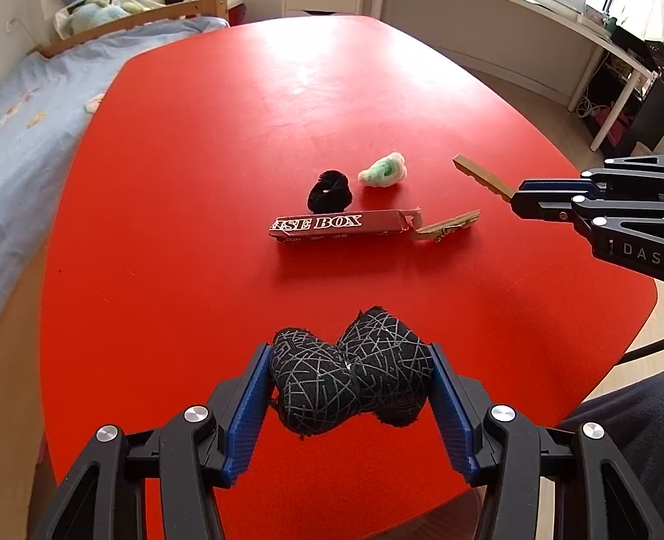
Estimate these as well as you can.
<question>Work out whether the spot at (184, 129) or the spot at (284, 313) is the more distant one.</question>
<answer>the spot at (184, 129)</answer>
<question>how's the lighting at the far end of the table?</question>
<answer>bright, with some glare</answer>
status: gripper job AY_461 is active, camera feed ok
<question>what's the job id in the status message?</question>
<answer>the job id is AY_461.</answer>
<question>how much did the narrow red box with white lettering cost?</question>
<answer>i can't tell what it cost from the photo.</answer>
<question>I need to know if the soft rolled sock at (346, 368) is closer than 4 centimeters to the camera.</question>
<answer>no</answer>
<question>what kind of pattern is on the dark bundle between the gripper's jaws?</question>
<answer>it has thin pale lines criss-crossing over the dark fabric.</answer>
